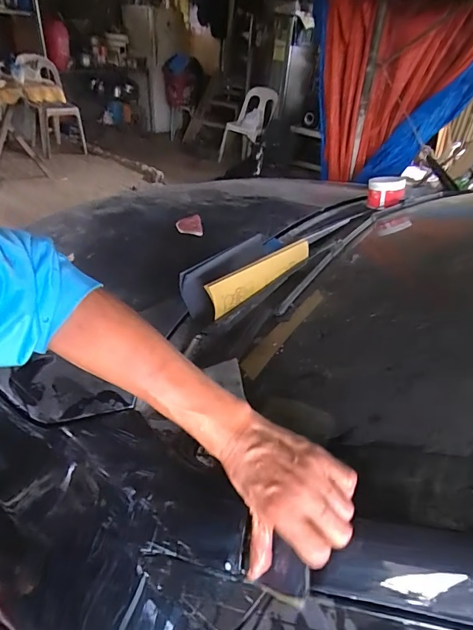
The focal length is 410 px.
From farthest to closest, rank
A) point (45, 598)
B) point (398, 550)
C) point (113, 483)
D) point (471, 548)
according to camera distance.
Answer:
point (45, 598) > point (113, 483) > point (398, 550) > point (471, 548)

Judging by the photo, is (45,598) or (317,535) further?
(45,598)

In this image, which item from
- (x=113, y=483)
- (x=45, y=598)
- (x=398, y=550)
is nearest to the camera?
(x=398, y=550)

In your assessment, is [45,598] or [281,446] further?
[45,598]

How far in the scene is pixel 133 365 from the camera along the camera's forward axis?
0.366 meters

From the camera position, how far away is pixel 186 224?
1.040 metres

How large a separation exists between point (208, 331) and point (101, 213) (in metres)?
0.727

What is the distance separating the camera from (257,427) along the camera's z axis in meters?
0.384

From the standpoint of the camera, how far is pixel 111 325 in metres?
0.364

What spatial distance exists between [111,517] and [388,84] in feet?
9.020

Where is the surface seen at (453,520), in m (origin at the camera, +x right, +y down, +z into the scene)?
(0.175, 0.166, 0.328)

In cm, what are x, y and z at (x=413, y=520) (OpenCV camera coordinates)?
(14.7, 17.1, 33.9)

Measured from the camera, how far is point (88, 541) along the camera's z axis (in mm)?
502

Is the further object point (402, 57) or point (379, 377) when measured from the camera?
point (402, 57)

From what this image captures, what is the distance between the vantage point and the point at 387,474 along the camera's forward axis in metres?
0.383

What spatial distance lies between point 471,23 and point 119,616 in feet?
9.447

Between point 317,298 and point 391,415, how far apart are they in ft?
1.482

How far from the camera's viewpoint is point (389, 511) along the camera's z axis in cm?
35.2

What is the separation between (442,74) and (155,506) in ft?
9.047

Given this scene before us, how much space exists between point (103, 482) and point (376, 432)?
32.7 cm

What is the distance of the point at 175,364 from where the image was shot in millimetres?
379

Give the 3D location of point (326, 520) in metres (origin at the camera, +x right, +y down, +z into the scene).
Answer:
(0.072, 0.165, 0.327)

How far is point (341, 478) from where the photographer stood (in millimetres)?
348
